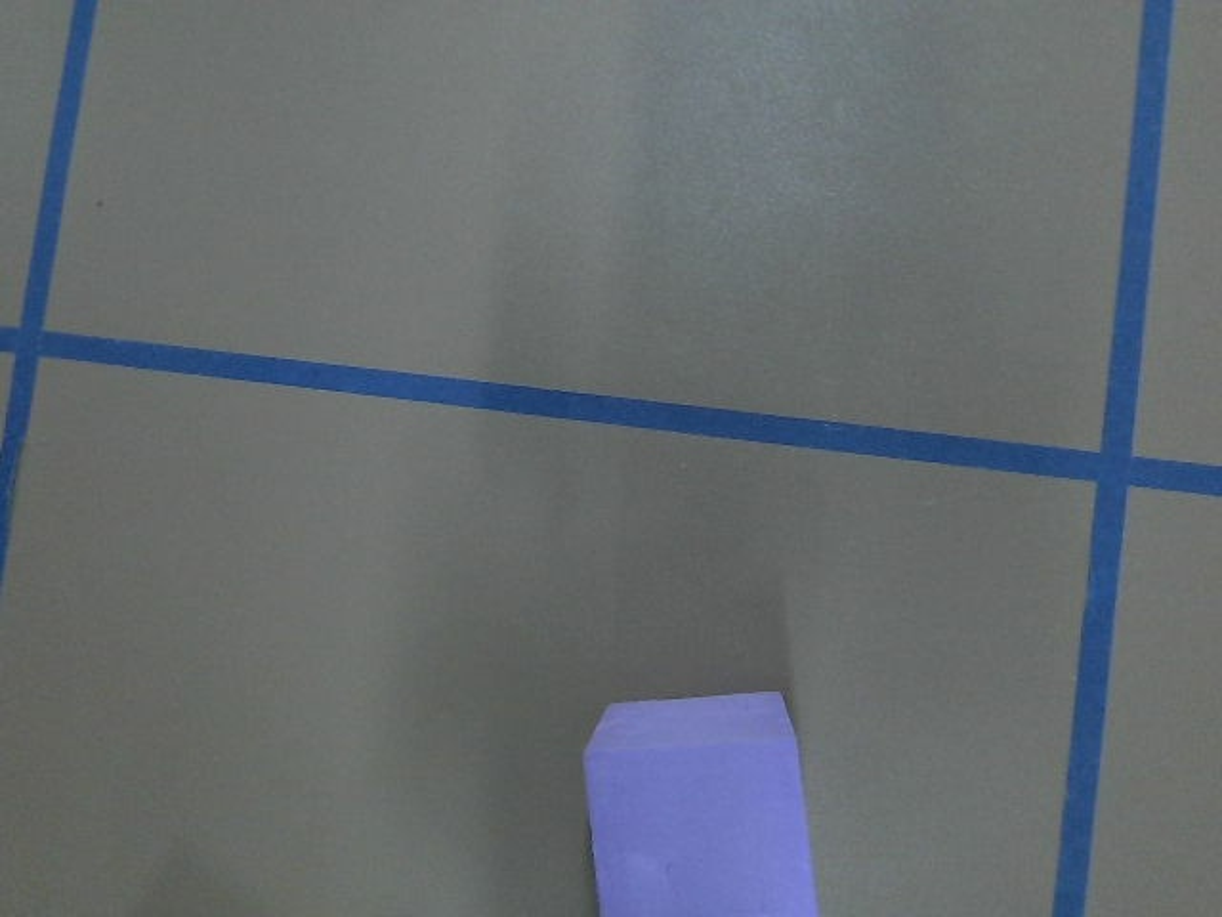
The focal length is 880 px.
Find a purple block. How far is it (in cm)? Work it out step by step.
Position in the image: (694, 782)
Edge pixels: (591, 819), (802, 803)
Apparent size = sqrt((802 - 591)^2 + (819 - 803)^2) = 212 px
Real size: about 5.9 cm
Distance from the camera = focal length * real size / apparent size = 880 * 5.9 / 212 = 24.5 cm
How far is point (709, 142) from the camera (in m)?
0.315
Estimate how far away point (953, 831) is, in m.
0.295
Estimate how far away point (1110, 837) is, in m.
0.290
